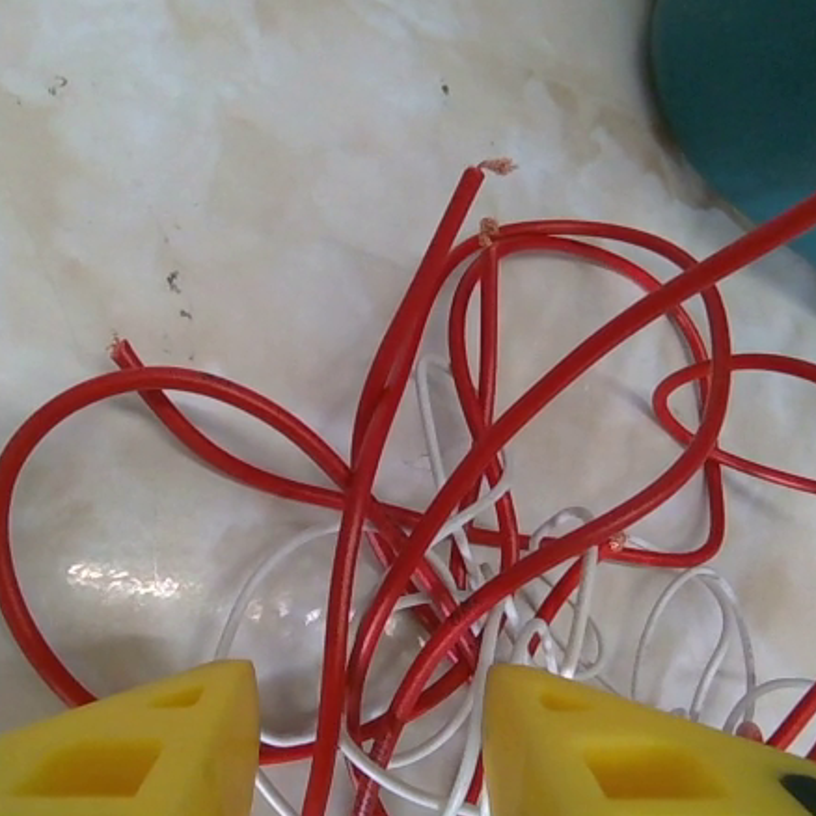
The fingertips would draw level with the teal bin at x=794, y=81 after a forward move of 107 mm.
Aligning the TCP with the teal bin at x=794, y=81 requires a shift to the right.
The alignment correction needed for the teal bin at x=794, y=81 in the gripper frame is 92 mm right and 71 mm up.
